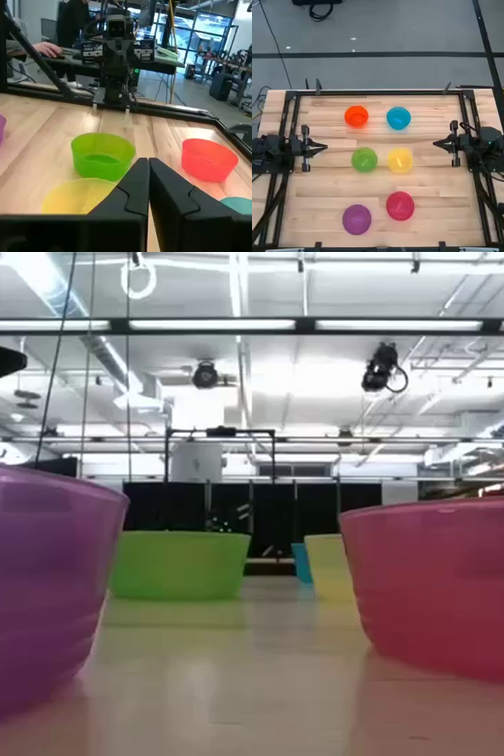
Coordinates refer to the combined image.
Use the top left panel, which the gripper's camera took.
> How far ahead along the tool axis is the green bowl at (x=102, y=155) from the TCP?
Around 12.9 inches
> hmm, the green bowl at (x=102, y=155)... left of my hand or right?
Left
